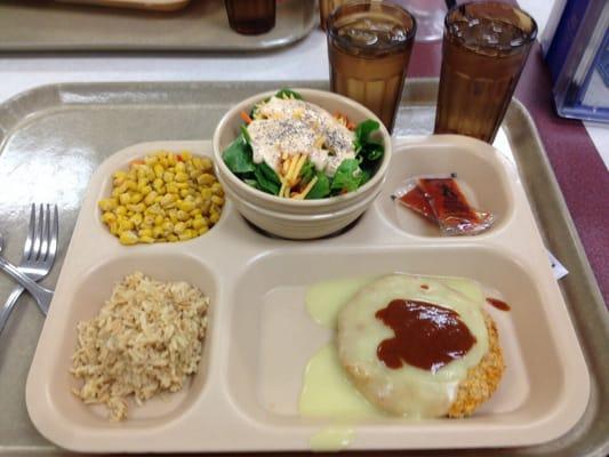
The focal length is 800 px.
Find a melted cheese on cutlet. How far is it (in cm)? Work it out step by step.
Position in the image: (407, 378)
Endpoints: (363, 287), (449, 407)
Apparent span = sqrt((449 - 363)^2 + (407 - 287)^2) = 148 px
Actual span: about 9.4 cm
Distance from the camera = focal length * actual span / apparent span = 800 * 9.4 / 148 = 50.8 cm
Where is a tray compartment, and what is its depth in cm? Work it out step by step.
Position in the image: (298, 336)
Endpoints: (233, 322), (552, 336)
Apparent span = sqrt((552 - 233)^2 + (336 - 322)^2) = 319 px
Actual span: about 21.7 cm
Distance from the camera = focal length * actual span / apparent span = 800 * 21.7 / 319 = 54.4 cm
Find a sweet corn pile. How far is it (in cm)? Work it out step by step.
Position in the image: (163, 199)
Endpoints: (102, 215), (221, 184)
Apparent span = sqrt((221 - 102)^2 + (215 - 184)^2) = 123 px
Actual span: about 9.0 cm
Distance from the camera = focal length * actual span / apparent span = 800 * 9.0 / 123 = 58.5 cm
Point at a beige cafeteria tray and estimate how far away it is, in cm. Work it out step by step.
Position in the image: (278, 305)
Endpoints: (40, 342), (561, 296)
Apparent span = sqrt((561 - 40)^2 + (342 - 296)^2) = 523 px
Actual span: about 35.2 cm
Distance from the camera = focal length * actual span / apparent span = 800 * 35.2 / 523 = 53.8 cm
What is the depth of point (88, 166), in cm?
65.0
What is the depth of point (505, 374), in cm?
52.5
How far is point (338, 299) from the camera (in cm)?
56.6
